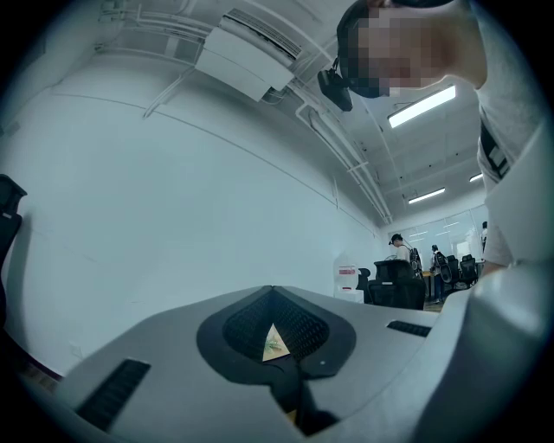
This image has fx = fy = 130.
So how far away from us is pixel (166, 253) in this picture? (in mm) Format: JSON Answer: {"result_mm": 599}
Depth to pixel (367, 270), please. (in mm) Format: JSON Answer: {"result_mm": 1883}
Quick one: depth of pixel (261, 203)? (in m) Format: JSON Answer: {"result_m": 1.12}
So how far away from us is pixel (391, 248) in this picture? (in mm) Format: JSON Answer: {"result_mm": 4033}
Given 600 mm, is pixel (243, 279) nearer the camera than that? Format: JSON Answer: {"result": false}
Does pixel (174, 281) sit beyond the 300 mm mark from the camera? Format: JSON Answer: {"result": true}
